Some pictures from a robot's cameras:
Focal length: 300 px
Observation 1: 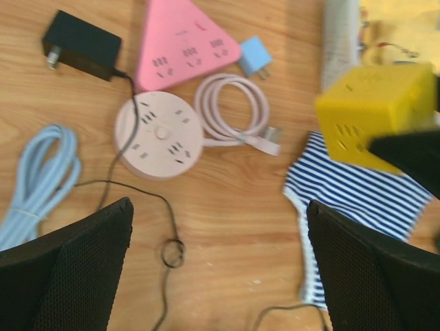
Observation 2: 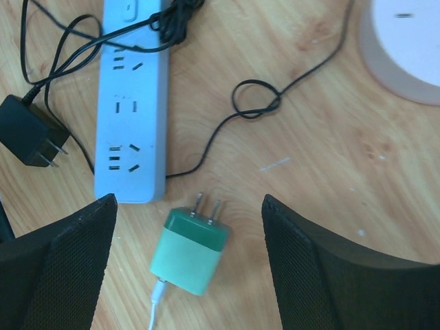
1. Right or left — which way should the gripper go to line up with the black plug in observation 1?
Left
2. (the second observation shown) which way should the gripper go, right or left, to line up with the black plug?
Left
